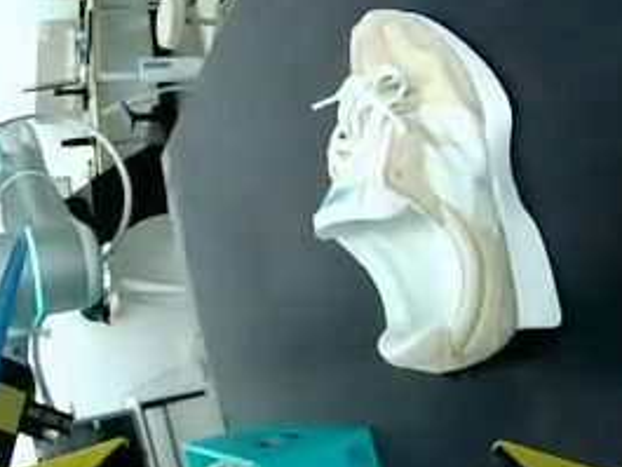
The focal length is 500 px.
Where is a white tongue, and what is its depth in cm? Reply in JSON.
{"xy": [355, 202], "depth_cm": 28.8}
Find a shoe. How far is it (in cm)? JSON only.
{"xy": [423, 205], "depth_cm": 28.2}
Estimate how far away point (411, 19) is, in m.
0.343
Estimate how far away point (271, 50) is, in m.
0.628
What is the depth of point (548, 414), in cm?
32.3
